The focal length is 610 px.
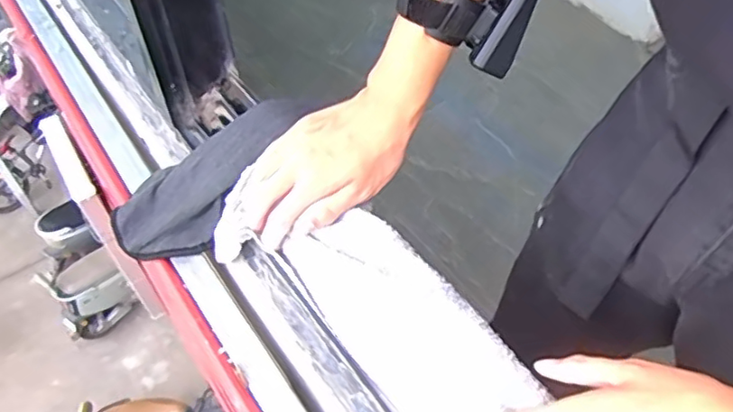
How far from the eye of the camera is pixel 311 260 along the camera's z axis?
483mm

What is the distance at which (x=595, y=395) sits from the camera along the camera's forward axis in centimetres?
36.2

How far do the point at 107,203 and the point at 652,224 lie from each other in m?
1.239

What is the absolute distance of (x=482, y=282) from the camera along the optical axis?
140.7 cm

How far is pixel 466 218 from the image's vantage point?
4.944ft

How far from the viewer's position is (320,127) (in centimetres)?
49.4

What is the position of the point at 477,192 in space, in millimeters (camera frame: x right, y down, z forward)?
(279, -34, 1552)

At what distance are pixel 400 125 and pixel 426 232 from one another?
3.353 feet

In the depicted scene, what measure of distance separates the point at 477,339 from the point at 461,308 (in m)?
0.024

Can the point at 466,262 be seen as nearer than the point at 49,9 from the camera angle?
No

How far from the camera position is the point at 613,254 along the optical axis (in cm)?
48.4

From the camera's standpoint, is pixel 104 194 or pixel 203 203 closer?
pixel 203 203

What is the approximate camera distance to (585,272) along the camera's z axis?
0.515m

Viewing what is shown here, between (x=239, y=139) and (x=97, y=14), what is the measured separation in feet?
1.081

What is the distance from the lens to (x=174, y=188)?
0.564 metres

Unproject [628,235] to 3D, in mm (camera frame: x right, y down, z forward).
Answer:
(195, 22, 465)

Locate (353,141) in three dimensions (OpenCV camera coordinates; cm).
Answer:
(-1.0, -5.0, 48.2)

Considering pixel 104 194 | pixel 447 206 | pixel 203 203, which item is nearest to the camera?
pixel 203 203

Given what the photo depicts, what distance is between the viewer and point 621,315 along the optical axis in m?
0.563

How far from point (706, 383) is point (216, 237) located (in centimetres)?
38.5

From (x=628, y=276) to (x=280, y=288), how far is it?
27.8cm

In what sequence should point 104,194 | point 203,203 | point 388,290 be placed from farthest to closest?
point 104,194
point 203,203
point 388,290
